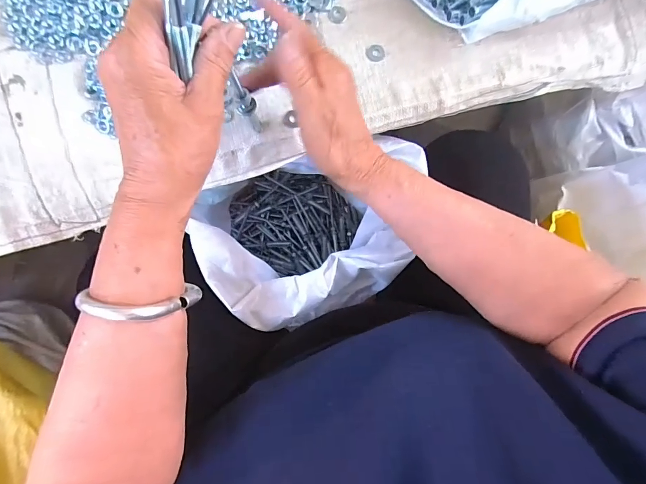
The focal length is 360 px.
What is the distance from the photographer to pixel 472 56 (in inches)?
15.65

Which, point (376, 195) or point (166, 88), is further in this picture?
point (376, 195)

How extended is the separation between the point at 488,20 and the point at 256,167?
0.274m

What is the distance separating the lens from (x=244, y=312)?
16.75 inches

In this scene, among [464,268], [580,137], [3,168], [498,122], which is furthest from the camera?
[498,122]

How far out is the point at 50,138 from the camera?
34.4 cm

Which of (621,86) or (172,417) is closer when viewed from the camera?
(172,417)

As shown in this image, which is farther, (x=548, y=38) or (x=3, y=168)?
(x=548, y=38)

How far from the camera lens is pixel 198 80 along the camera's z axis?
0.725ft

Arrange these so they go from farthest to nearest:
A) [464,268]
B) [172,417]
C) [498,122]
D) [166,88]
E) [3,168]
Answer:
[498,122] > [3,168] > [464,268] > [172,417] > [166,88]

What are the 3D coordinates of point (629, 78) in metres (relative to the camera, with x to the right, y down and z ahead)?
(0.358, -0.191, 0.426)

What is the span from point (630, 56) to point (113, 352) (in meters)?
0.580

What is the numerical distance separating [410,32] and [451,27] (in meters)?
0.044

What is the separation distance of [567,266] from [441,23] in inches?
11.38

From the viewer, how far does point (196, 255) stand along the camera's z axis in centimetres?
39.7

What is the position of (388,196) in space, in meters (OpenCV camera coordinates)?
(0.053, -0.037, 0.295)

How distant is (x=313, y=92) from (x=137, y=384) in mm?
227

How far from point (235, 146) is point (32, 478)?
29.4 centimetres

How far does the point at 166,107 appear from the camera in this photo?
0.210 metres

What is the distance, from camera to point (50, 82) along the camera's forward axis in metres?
0.354

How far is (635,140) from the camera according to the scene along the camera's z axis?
1.943 ft

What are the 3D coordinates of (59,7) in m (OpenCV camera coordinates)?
(-0.258, -0.230, 0.357)

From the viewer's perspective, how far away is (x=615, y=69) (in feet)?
1.361
